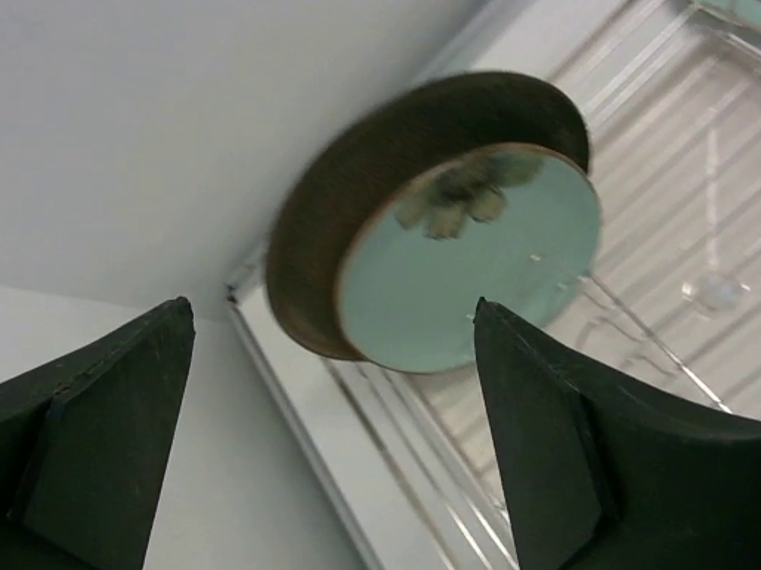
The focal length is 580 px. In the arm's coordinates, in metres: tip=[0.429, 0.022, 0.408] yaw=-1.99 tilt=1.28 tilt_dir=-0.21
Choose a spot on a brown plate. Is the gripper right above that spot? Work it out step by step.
Brown plate: pixel (455, 115)
Spot straight below the gripper: (622, 401)
Gap right in the picture ≈ -0.025 m
Gap up in the picture ≈ 0.145 m
Picture right, in the arm's axes = (cos(yaw), sin(yaw)) = (cos(-1.99), sin(-1.99)) = (-0.407, -0.913)
Picture up, in the arm's axes = (-sin(yaw), cos(yaw)) = (0.913, -0.407)
Move = gap right × picture right + gap up × picture up = -0.025 × (-0.407, -0.913) + 0.145 × (0.913, -0.407) = (0.143, -0.036) m
Target = tip + move = (0.429, 0.022) + (0.143, -0.036) = (0.572, -0.014) m
Length of the move = √(0.143² + (-0.036)²) = 0.147 m
Lined up (within 0.02 m)? 0.147 ≥ 0.02, so no
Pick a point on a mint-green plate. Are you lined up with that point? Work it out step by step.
Mint-green plate: pixel (408, 290)
Spot straight below the gripper: (622, 401)
Gap right in the picture ≈ -0.101 m
Gap up in the picture ≈ 0.071 m
Picture right, in the arm's axes = (cos(yaw), sin(yaw)) = (cos(-1.99), sin(-1.99)) = (-0.407, -0.913)
Picture up, in the arm's axes = (-sin(yaw), cos(yaw)) = (0.913, -0.407)
Move = gap right × picture right + gap up × picture up = -0.101 × (-0.407, -0.913) + 0.071 × (0.913, -0.407) = (0.106, 0.063) m
Target = tip + move = (0.429, 0.022) + (0.106, 0.063) = (0.535, 0.085) m
Length of the move = √(0.106² + 0.063²) = 0.123 m
Lined up (within 0.02 m)? 0.123 ≥ 0.02, so no
